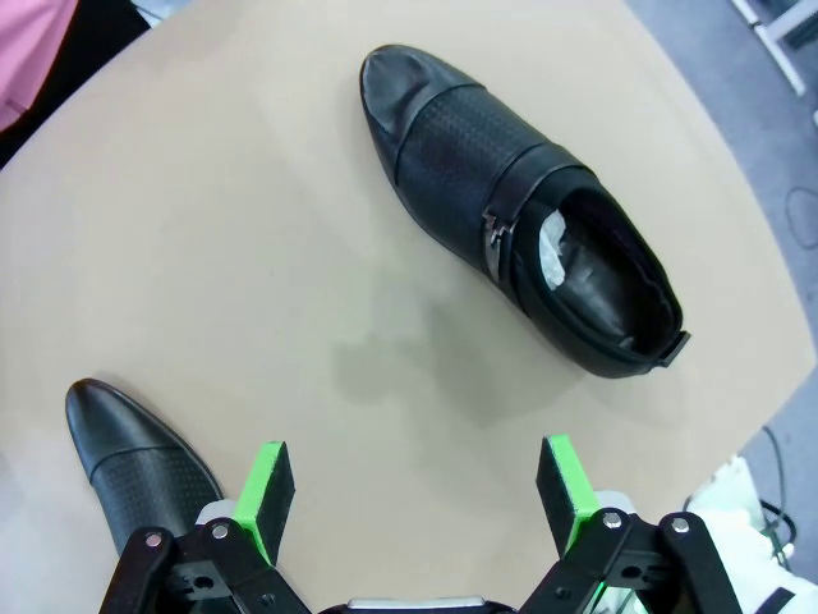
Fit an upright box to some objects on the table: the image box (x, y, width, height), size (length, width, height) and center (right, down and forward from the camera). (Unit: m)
black leather shoe: [360, 45, 329, 332]; [0.257, 0.086, 0.098]; [0.053, -0.069, 0.269] m

